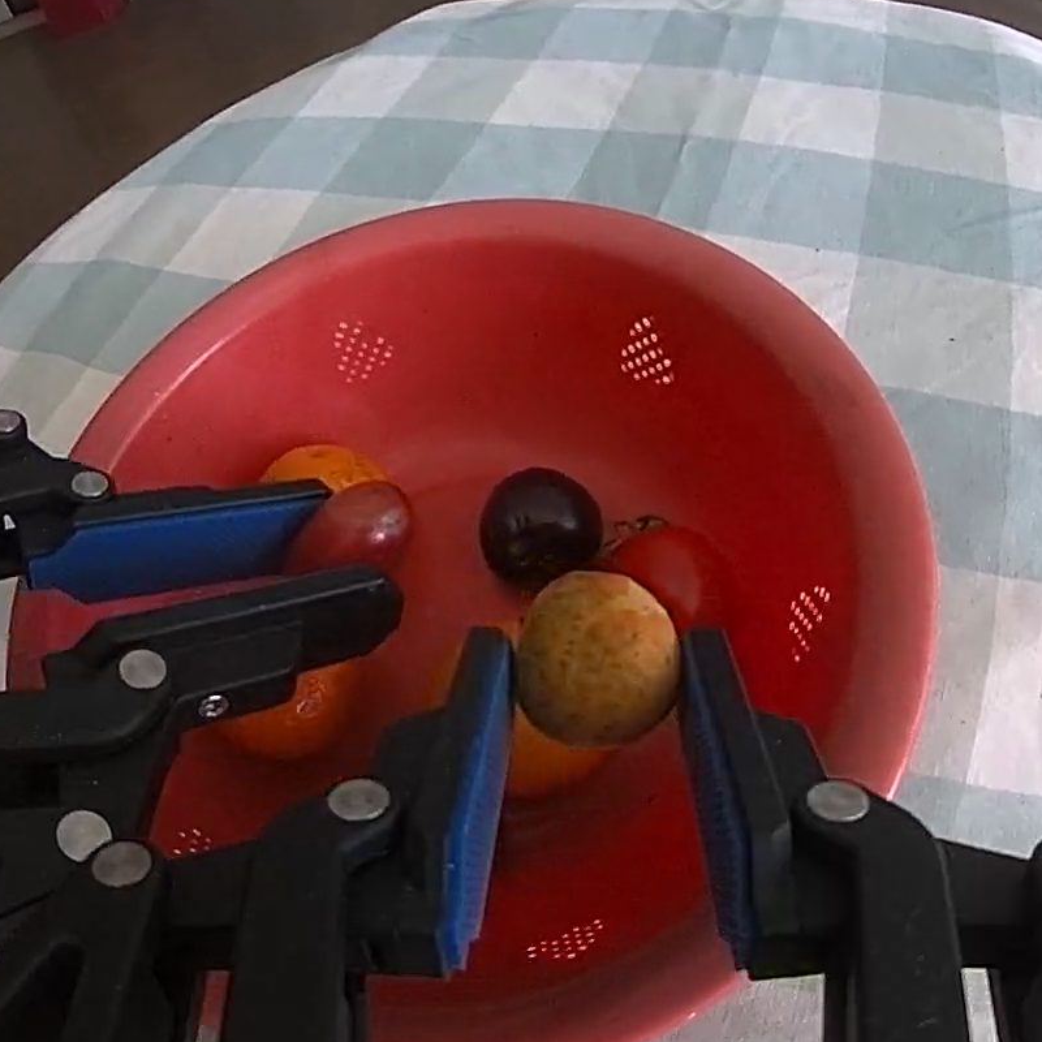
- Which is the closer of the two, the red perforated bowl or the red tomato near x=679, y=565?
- the red tomato
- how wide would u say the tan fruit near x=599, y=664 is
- 2.3 centimetres
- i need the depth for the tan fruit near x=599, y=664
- 11.0 centimetres
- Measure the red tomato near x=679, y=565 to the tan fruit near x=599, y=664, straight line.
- 6.1 centimetres
